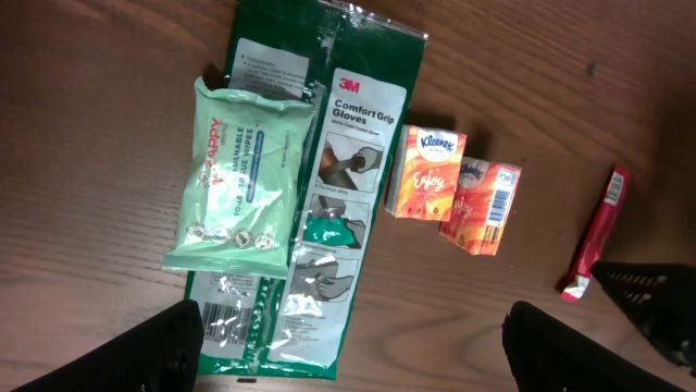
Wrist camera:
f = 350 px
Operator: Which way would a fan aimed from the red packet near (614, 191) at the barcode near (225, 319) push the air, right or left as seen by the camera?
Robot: left
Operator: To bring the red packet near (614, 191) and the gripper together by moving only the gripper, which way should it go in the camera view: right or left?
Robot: right
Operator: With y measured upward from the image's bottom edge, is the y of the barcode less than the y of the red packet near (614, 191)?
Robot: yes
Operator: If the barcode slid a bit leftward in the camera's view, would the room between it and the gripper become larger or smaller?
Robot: larger
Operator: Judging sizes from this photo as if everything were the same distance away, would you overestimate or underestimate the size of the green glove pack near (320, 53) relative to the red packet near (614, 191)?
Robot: overestimate
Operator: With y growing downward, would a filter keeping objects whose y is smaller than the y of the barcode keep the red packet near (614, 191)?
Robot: yes
